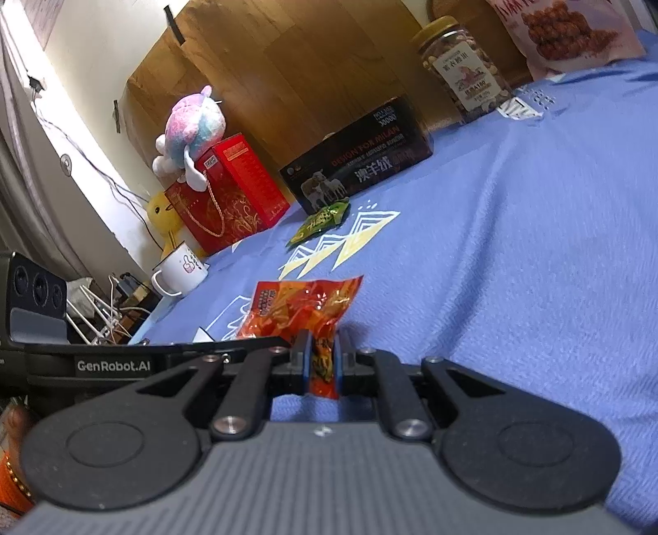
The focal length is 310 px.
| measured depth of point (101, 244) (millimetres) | 762 |
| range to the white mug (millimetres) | 485 |
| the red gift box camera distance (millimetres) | 508 |
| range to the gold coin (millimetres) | Not visible |
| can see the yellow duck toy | Yes |
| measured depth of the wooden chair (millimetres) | Not in this picture |
